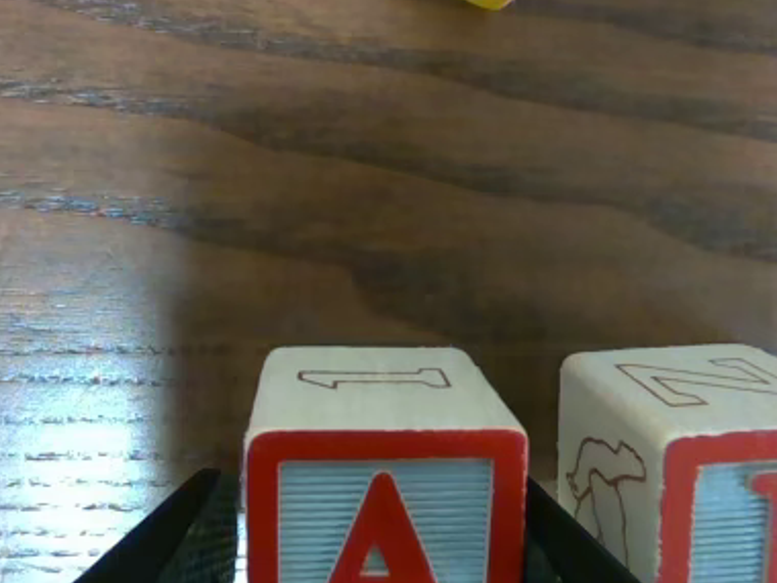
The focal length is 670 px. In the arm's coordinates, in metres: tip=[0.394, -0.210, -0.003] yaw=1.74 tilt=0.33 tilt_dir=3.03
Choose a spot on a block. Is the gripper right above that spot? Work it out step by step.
Block: at (383, 438)
Where the gripper would land: (350, 505)
Gap right in the picture ≈ 0.001 m
Gap up in the picture ≈ 0.020 m
Picture right, in the arm's axes = (cos(yaw), sin(yaw)) = (cos(1.74), sin(1.74)) = (-0.168, 0.986)
Picture up, in the arm's axes = (-sin(yaw), cos(yaw)) = (-0.986, -0.168)
Move = gap right × picture right + gap up × picture up = 0.001 × (-0.168, 0.986) + 0.020 × (-0.986, -0.168) = (-0.020, -0.002) m
Goal = tip + move = (0.394, -0.210) + (-0.020, -0.002) = (0.374, -0.212) m
Length of the move = √((-0.020)² + (-0.002)²) = 0.02010 m
Lined up (within 0.02 m)? 0.02010 ≥ 0.02, so no
